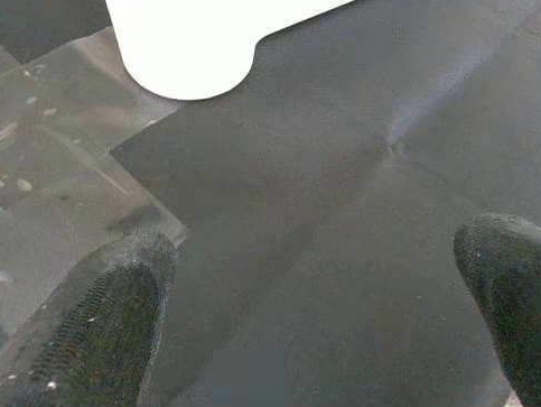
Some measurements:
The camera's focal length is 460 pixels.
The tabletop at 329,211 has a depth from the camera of 8 inches.
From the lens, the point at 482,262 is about 3 inches away.
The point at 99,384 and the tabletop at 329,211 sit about 6 inches from each other.
